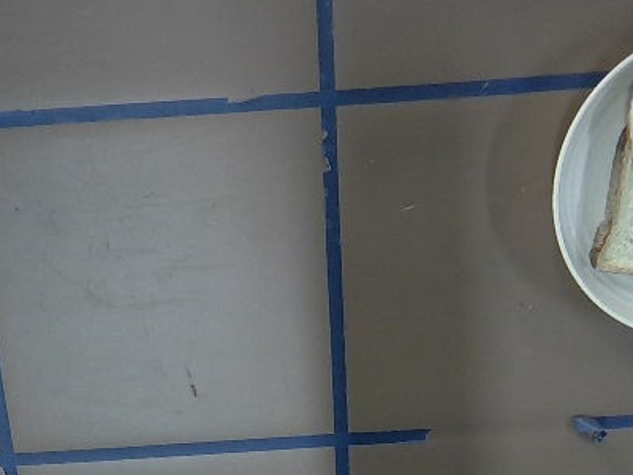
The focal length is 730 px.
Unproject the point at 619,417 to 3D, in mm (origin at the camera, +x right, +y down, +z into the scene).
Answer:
(214, 128, 530)

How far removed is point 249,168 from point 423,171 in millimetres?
114

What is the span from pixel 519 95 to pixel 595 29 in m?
0.060

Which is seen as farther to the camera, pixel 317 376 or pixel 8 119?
pixel 317 376

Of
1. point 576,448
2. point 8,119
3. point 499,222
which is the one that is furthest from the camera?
point 576,448

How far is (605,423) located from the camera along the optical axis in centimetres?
53.0

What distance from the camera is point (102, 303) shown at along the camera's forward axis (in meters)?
0.487

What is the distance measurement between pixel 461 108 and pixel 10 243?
1.009ft

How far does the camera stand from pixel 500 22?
1.557 feet

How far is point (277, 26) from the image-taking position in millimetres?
464

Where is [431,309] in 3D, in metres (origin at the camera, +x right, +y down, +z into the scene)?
(0.078, 0.049, 0.506)

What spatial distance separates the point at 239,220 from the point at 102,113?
0.112 m

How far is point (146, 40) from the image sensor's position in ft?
1.507

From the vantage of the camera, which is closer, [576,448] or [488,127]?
[488,127]

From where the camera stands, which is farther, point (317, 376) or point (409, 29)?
point (317, 376)

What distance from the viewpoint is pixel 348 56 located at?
47.1 centimetres

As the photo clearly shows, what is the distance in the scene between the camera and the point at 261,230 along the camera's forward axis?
48.7 centimetres

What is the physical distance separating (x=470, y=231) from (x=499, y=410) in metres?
0.131

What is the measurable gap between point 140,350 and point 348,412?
6.01 inches

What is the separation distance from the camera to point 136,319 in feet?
1.612

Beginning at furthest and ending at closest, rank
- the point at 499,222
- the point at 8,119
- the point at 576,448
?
the point at 576,448 → the point at 499,222 → the point at 8,119

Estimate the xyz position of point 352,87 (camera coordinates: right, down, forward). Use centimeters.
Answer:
(2.2, -9.5, 47.5)

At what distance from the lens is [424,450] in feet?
1.720
